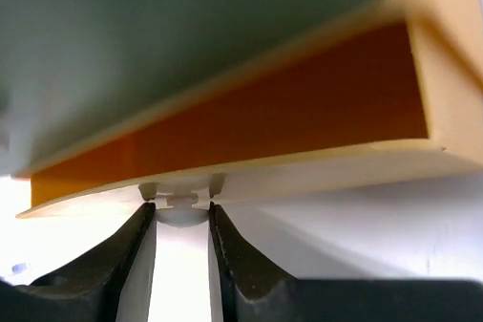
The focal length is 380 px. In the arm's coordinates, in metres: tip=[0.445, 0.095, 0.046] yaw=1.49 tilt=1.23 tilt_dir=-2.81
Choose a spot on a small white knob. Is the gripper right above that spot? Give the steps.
Small white knob: pixel (179, 203)
Going straight down, the gripper lands at: (182, 213)
Offset right in the picture ~ 0.005 m
Offset up in the picture ~ 0.003 m
Picture right, in the arm's axes = (cos(yaw), sin(yaw)) = (cos(1.49), sin(1.49)) = (0.081, 0.997)
Picture up, in the arm's axes = (-sin(yaw), cos(yaw)) = (-0.997, 0.081)
Move = offset right * picture right + offset up * picture up = 0.005 * (0.081, 0.997) + 0.003 * (-0.997, 0.081) = (-0.003, 0.005) m
Goal = tip + move = (0.445, 0.095) + (-0.003, 0.005) = (0.442, 0.100) m
Distance to move = sqrt((-0.003)**2 + 0.005**2) = 0.006 m
Lined up (within 0.02 m)? 0.006 < 0.02, so yes
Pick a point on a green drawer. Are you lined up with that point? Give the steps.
Green drawer: pixel (132, 23)
Going straight down, the gripper lands at: (182, 213)
Offset right in the picture ~ 0.070 m, ignoring height (the point only appears left of the landing spot because of the viewpoint)
Offset up in the picture ~ 0.024 m
Picture right, in the arm's axes = (cos(yaw), sin(yaw)) = (cos(1.49), sin(1.49)) = (0.081, 0.997)
Picture up, in the arm's axes = (-sin(yaw), cos(yaw)) = (-0.997, 0.081)
Move = offset right * picture right + offset up * picture up = 0.070 * (0.081, 0.997) + 0.024 * (-0.997, 0.081) = (-0.018, 0.072) m
Goal = tip + move = (0.445, 0.095) + (-0.018, 0.072) = (0.427, 0.167) m
Distance to move = sqrt((-0.018)**2 + 0.072**2) = 0.074 m
Lined up (within 0.02 m)? 0.074 >= 0.02, so no
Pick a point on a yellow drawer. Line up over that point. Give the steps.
Yellow drawer: pixel (293, 171)
Going straight down, the gripper lands at: (182, 213)
Offset right in the picture ~ 0.065 m
Offset up in the picture ~ 0.008 m
Picture right, in the arm's axes = (cos(yaw), sin(yaw)) = (cos(1.49), sin(1.49)) = (0.081, 0.997)
Picture up, in the arm's axes = (-sin(yaw), cos(yaw)) = (-0.997, 0.081)
Move = offset right * picture right + offset up * picture up = 0.065 * (0.081, 0.997) + 0.008 * (-0.997, 0.081) = (-0.003, 0.065) m
Goal = tip + move = (0.445, 0.095) + (-0.003, 0.065) = (0.442, 0.160) m
Distance to move = sqrt((-0.003)**2 + 0.065**2) = 0.065 m
Already lined up (within 0.02 m)? 0.065 >= 0.02, so no
